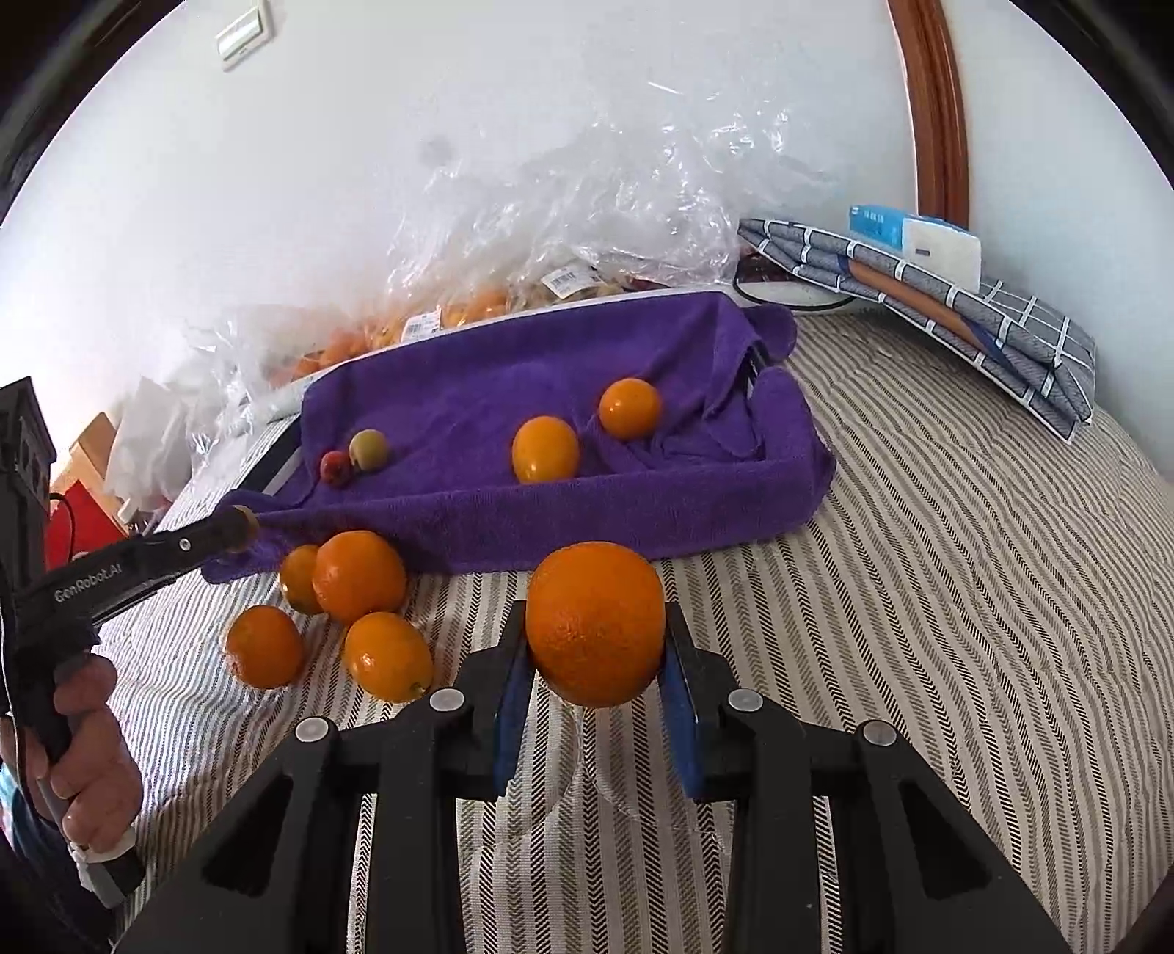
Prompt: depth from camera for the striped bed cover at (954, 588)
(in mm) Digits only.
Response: 133

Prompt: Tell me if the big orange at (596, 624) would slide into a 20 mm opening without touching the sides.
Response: no

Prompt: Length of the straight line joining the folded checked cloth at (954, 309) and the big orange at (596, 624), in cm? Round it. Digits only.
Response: 30

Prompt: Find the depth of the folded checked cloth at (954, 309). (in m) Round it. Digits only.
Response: 0.21

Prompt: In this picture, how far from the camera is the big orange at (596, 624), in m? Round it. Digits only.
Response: 0.10

